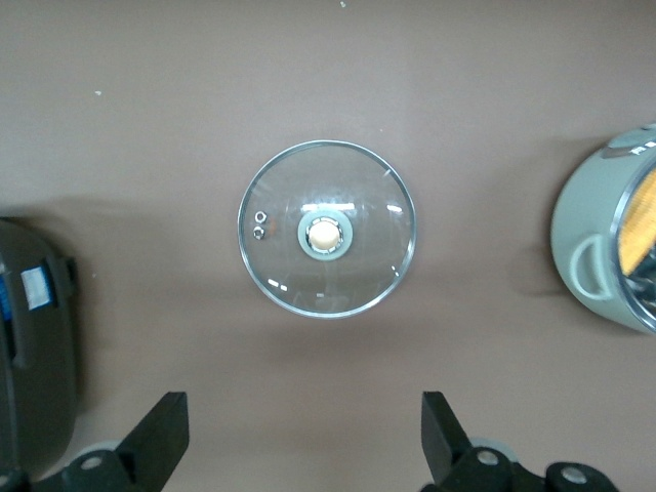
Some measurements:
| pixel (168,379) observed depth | 22 inches |
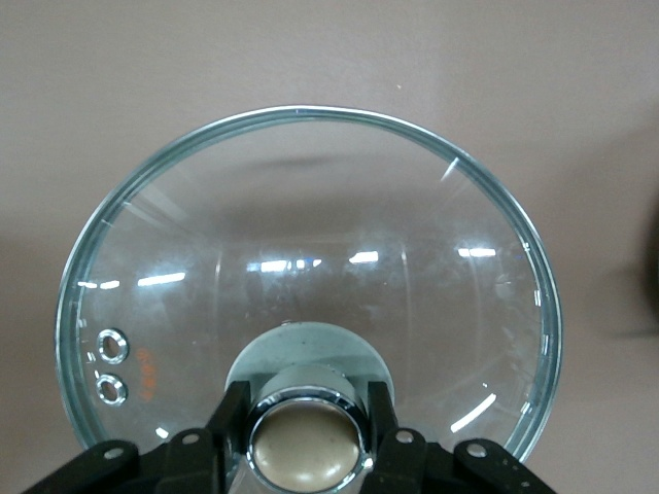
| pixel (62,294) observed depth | 7 inches |
